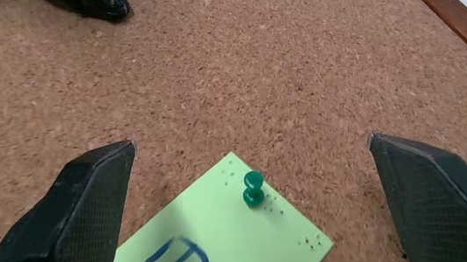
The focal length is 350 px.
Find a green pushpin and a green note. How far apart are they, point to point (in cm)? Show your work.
Green pushpin: at (253, 195), depth ≈ 12.3 cm
Green note: at (213, 258), depth ≈ 11.6 cm
Offset in the image plane ≈ 2.4 cm
Depth offset = 12.3 - 11.6 = 0.7 cm
Total distance = √(offset in the image plane² + depth offset²) = √(2.4² + 0.7²) = 2.5 cm
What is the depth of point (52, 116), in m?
0.147
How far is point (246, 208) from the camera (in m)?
0.125
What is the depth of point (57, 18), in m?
0.183
